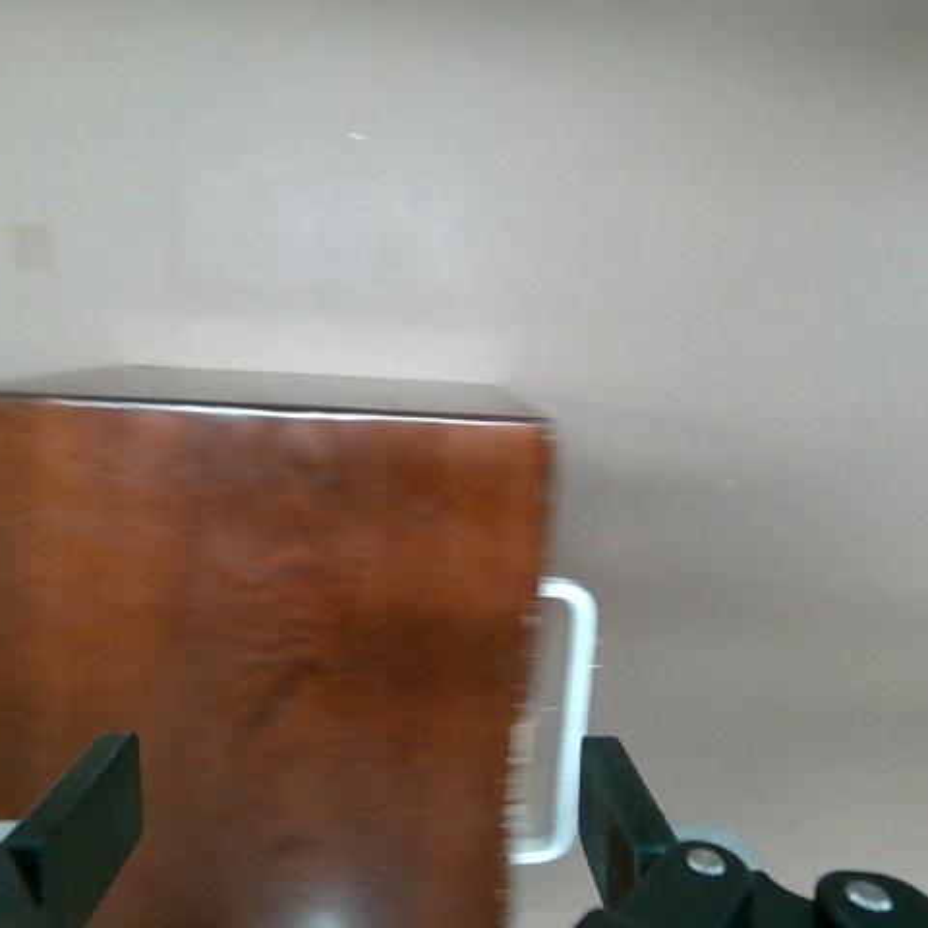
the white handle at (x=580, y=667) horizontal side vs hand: Right
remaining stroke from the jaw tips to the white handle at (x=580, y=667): 0.289 m
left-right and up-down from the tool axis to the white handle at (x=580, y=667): 0.116 m to the right; 0.083 m down
